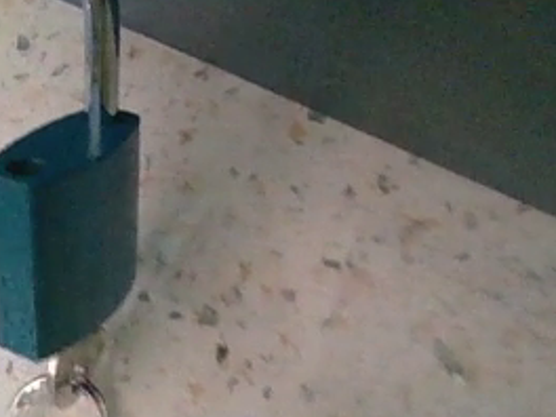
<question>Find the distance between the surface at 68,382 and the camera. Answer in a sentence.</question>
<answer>The depth of the surface at 68,382 is 11.9 cm.</answer>
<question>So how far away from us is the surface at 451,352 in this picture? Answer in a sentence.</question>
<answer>The depth of the surface at 451,352 is 9.9 cm.</answer>
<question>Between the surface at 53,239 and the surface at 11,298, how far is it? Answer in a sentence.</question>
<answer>The estimated distance from the surface at 53,239 to the surface at 11,298 is 0.9 cm.</answer>
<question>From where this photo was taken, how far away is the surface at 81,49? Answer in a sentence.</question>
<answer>The surface at 81,49 has a depth from the camera of 14.2 cm.</answer>
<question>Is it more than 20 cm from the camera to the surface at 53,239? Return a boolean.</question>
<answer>False</answer>
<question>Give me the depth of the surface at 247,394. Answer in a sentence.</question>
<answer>The surface at 247,394 has a depth from the camera of 10.8 cm.</answer>
